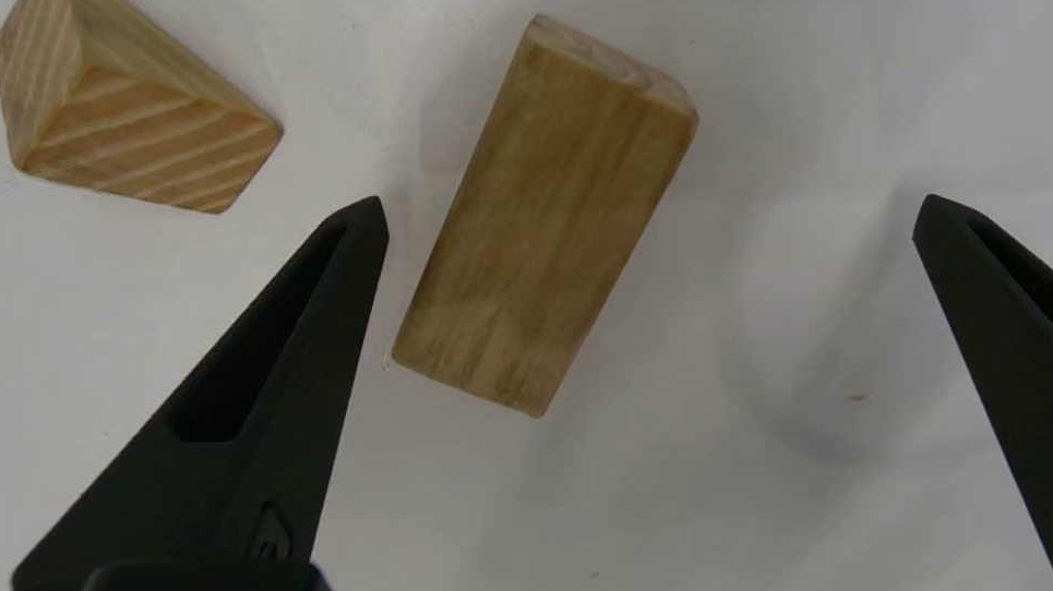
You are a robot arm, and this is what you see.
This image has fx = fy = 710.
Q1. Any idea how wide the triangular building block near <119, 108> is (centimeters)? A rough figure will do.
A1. 3 cm

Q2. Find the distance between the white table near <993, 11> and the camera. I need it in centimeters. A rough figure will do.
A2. 13 cm

